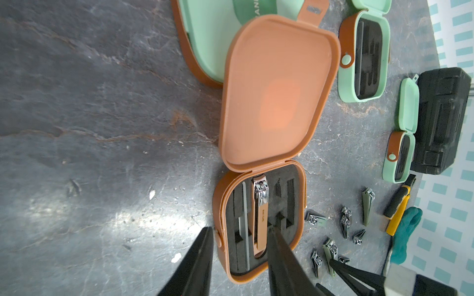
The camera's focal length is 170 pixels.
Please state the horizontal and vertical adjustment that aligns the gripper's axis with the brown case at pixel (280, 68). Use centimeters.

2.8 to the right, 8.0 up

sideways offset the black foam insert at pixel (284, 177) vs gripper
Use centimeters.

4.9 to the right

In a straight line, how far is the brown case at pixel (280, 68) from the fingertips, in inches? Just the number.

4.0

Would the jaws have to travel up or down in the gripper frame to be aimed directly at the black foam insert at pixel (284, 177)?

down

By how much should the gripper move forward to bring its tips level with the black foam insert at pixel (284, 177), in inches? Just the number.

3.3

